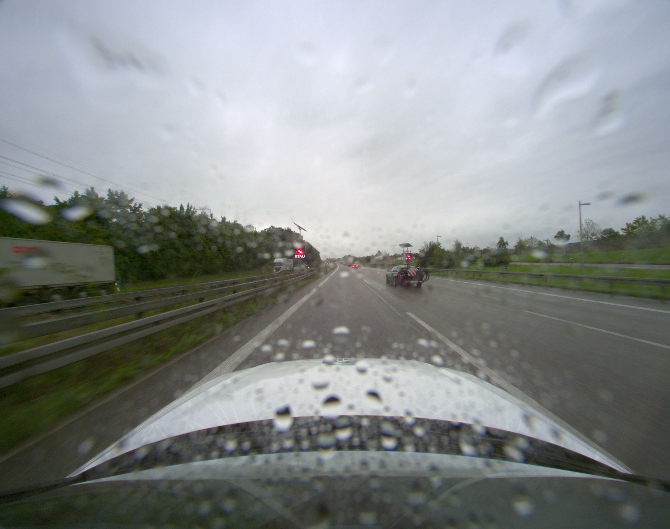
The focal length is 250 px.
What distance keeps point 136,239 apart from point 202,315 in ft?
131

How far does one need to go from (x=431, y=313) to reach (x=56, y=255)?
2008 centimetres

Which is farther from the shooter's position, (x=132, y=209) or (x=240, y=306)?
(x=132, y=209)

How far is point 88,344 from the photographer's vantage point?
327cm

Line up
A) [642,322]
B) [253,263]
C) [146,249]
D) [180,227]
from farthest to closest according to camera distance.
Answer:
[253,263]
[180,227]
[146,249]
[642,322]

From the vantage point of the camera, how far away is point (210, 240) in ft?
177

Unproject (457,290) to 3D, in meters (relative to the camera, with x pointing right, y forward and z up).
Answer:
(6.51, 13.91, -1.52)

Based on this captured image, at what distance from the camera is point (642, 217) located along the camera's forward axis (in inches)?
2440

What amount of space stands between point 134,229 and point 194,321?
1493 inches

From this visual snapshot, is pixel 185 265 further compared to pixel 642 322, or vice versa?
pixel 185 265

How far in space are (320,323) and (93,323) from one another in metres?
4.40

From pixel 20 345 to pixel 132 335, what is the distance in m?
1.41

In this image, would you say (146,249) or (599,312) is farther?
(146,249)

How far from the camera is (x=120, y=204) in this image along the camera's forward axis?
3471 centimetres

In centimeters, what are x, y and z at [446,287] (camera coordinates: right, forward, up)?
(689, 1621, -155)

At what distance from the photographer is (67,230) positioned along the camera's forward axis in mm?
27365

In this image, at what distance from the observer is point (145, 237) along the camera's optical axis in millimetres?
37457

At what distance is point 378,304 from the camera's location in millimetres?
9743

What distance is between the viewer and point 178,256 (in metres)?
40.5

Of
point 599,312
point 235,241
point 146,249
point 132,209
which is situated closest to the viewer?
point 599,312

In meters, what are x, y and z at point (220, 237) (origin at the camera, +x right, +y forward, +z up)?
(-26.85, 56.51, 5.66)

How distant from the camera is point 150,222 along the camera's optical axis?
39.7m

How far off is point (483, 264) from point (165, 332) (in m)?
37.2
